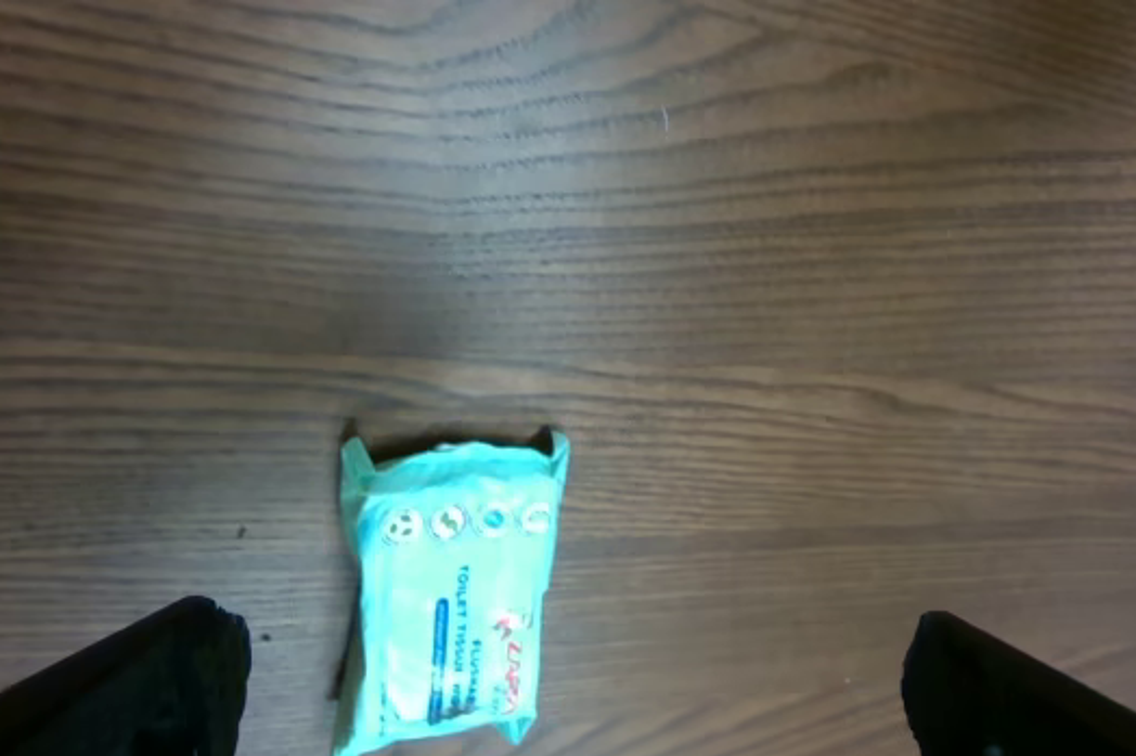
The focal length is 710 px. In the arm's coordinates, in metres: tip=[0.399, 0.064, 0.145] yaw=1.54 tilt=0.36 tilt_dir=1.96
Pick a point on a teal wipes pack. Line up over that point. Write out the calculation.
Teal wipes pack: at (447, 510)
Where the gripper would land: (415, 358)
Gap right in the picture ≈ 0.005 m
Gap up in the picture ≈ -0.047 m
Picture right, in the arm's axes = (cos(yaw), sin(yaw)) = (cos(1.54), sin(1.54)) = (0.031, 1.000)
Picture up, in the arm's axes = (-sin(yaw), cos(yaw)) = (-1.000, 0.031)
Move = gap right · picture right + gap up · picture up = 0.005 · (0.031, 1.000) + (-0.047) · (-1.000, 0.031) = (0.047, 0.004) m
New position = tip + move = (0.399, 0.064) + (0.047, 0.004) = (0.446, 0.068) m
Length of the move = √(0.047² + 0.004²) = 0.047 m
Lined up already (within 0.02 m)? 0.047 ≥ 0.02, so no
